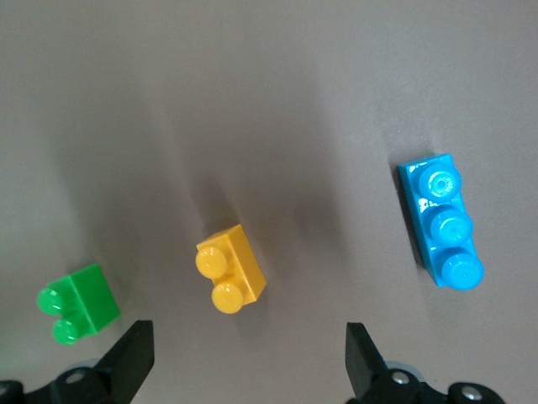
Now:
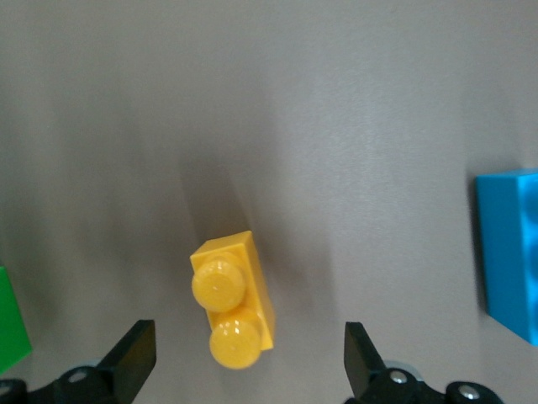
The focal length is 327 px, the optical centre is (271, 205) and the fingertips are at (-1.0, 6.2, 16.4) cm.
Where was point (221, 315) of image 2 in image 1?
[218, 281]
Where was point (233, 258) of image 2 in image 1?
[221, 245]
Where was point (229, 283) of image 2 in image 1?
[217, 261]
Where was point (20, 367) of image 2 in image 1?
[116, 325]
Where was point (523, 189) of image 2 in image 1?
[410, 175]
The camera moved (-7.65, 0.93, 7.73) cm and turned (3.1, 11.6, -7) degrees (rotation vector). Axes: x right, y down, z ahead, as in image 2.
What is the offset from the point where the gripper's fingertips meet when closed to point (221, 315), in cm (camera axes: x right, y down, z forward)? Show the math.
In image 1: (218, 281)
Lens distortion: small
Without the rotation = (218, 281) rotated by (-3.1, -11.6, 7) degrees = (135, 293)
Disparity in x = 135 - 221 = -86 px
Pixels from centre = 135 - 271 = -136 px
Depth = (focal length × move right - pixels from centre × move ahead) / disparity = (327 × (-7.65) - (-136) × 7.73) / (-86) = (-2501.55 - (-1051.28)) / (-86) = -1450.27 / (-86) = 16.9 cm
Right of the camera = (x - centre x) × depth / focal length = (221 - 271) × 16.9 / 327 = -2.6 cm
Down from the camera = (y - centre y) × depth / focal length = (315 - 205) × 16.9 / 327 = 5.7 cm
From the fingertips = (right, down, depth) - fingertips = (-2.6, 5.7, 16.9) - (-1.0, 6.2, 16.4) = (-1.6, -0.5, 0.5) cm
Would closing now pinch that exact spot? maybe
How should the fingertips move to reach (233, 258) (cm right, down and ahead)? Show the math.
In image 1: (221, 245)
Lens distortion: small
Without the rotation = (221, 245) rotated by (-3.1, -11.6, 7) degrees = (143, 255)
Disparity in x = 143 - 233 = -90 px
Pixels from centre = 143 - 271 = -128 px
Depth = (focal length × move right - pixels from centre × move ahead) / disparity = (327 × (-7.65) - (-128) × 7.73) / (-90) = (-2501.55 - (-989.44)) / (-90) = -1512.11 / (-90) = 16.8 cm
Right of the camera = (x - centre x) × depth / focal length = (233 - 271) × 16.8 / 327 = -2.0 cm
Down from the camera = (y - centre y) × depth / focal length = (258 - 205) × 16.8 / 327 = 2.7 cm
From the fingertips = (right, down, depth) - fingertips = (-2.0, 2.7, 16.8) - (-1.0, 6.2, 16.4) = (-1.0, -3.5, 0.4) cm
Would closing now pinch that exact spot? no
